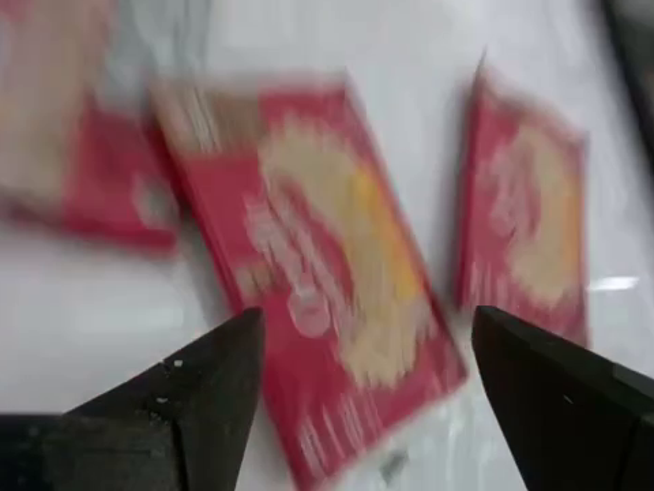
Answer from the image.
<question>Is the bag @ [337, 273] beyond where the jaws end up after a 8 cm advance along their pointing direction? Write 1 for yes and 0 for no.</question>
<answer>0</answer>
